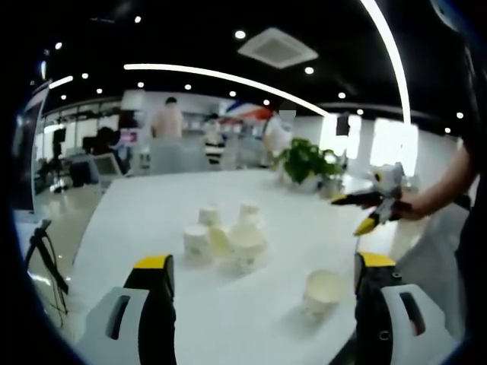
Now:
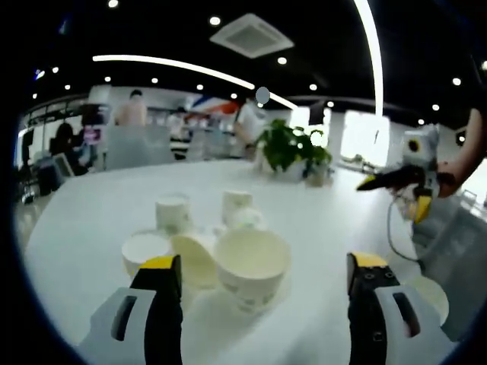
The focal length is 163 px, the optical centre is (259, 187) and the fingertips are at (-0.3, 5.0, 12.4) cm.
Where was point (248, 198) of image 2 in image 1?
[257, 209]
